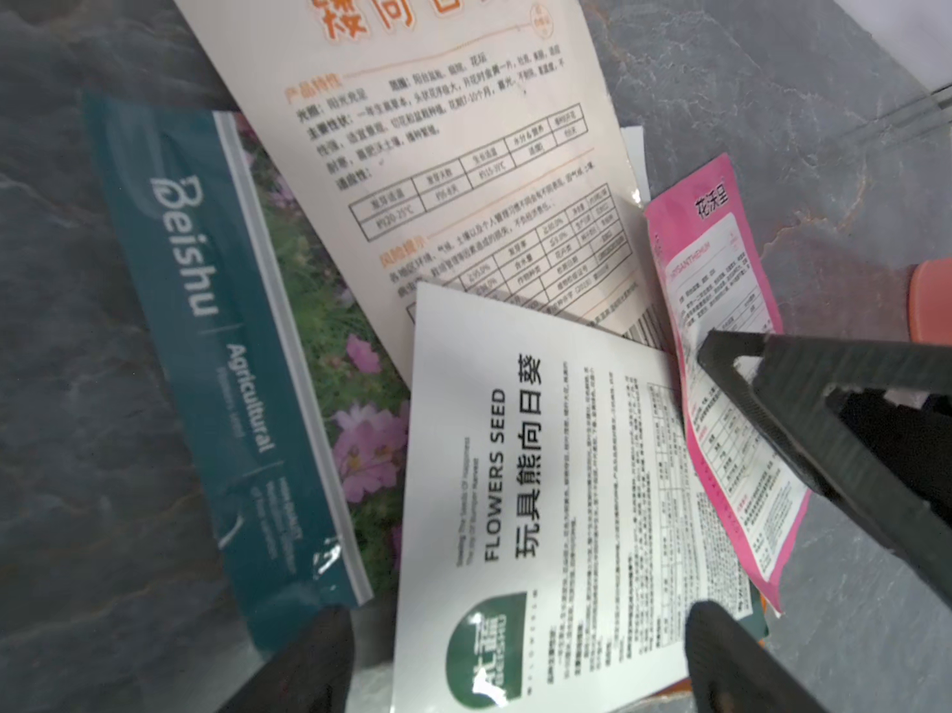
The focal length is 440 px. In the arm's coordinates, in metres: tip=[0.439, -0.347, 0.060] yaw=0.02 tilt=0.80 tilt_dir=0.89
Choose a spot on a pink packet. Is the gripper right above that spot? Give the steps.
Pink packet: pixel (715, 284)
Where the gripper would land: (461, 596)
Gap right in the image ≈ 0.128 m
Gap up in the image ≈ 0.102 m
Image right, in the arm's axes = (cos(yaw), sin(yaw)) = (cos(0.02), sin(0.02)) = (1.000, 0.020)
Image up, in the arm's axes = (-sin(yaw), cos(yaw)) = (-0.020, 1.000)
Move = gap right × image right + gap up × image up = 0.128 × (1.000, 0.020) + 0.102 × (-0.020, 1.000) = (0.126, 0.105) m
Goal = tip + move = (0.439, -0.347) + (0.126, 0.105) = (0.565, -0.242) m
Distance to move = √(0.126² + 0.105²) = 0.164 m
Lined up (within 0.02 m)? 0.164 ≥ 0.02, so no
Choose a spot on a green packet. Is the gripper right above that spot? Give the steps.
Green packet: pixel (292, 394)
Where the gripper would land: (461, 596)
Gap right in the image ≈ -0.042 m
Gap up in the image ≈ 0.049 m
Image right, in the arm's axes = (cos(yaw), sin(yaw)) = (cos(0.02), sin(0.02)) = (1.000, 0.020)
Image up, in the arm's axes = (-sin(yaw), cos(yaw)) = (-0.020, 1.000)
Move = gap right × image right + gap up × image up = -0.042 × (1.000, 0.020) + 0.049 × (-0.020, 1.000) = (-0.043, 0.048) m
Goal = tip + move = (0.439, -0.347) + (-0.043, 0.048) = (0.396, -0.299) m
Distance to move = √((-0.043)² + 0.048²) = 0.064 m
Lined up (within 0.02 m)? 0.064 ≥ 0.02, so no
